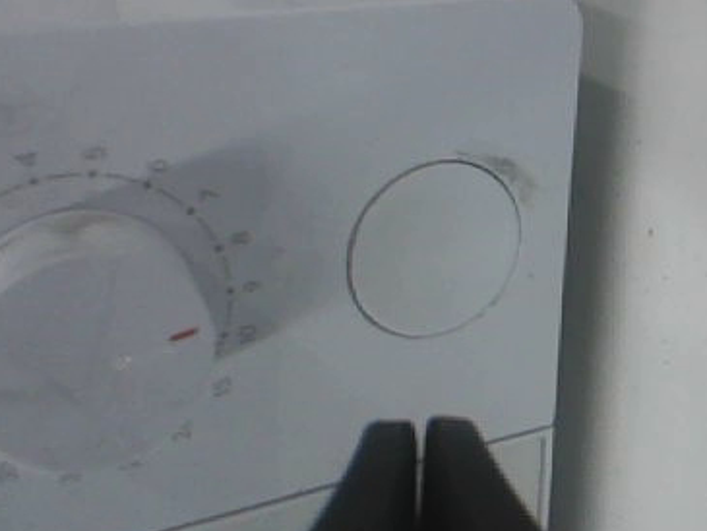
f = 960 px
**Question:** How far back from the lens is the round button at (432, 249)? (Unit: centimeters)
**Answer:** 18.1 cm

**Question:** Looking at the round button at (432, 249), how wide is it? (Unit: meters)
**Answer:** 0.036 m

